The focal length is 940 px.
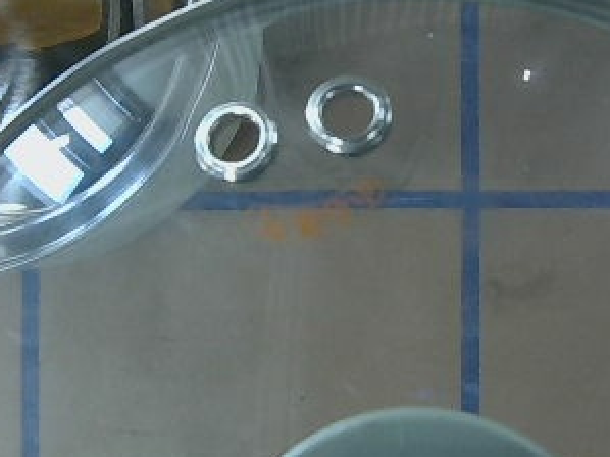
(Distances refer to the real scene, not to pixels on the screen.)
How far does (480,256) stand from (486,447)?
0.34m

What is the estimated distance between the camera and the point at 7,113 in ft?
1.55

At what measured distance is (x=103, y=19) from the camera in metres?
0.46

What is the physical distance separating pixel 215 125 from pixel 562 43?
81 mm

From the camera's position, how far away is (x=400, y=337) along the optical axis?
0.49 metres

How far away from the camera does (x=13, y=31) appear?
46.8 centimetres

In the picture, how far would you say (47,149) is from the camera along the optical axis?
0.21m

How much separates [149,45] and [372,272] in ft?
1.01

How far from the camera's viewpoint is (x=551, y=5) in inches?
7.49

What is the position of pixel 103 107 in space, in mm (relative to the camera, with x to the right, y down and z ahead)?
(-44, -27, 209)

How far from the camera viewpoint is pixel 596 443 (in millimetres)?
490

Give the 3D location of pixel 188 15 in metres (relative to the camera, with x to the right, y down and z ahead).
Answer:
(-0.024, -0.045, 0.197)

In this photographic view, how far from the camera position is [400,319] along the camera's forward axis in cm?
49.3

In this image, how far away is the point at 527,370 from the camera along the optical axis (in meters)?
0.49

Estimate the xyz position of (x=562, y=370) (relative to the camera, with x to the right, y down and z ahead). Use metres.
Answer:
(0.134, 0.074, 0.492)
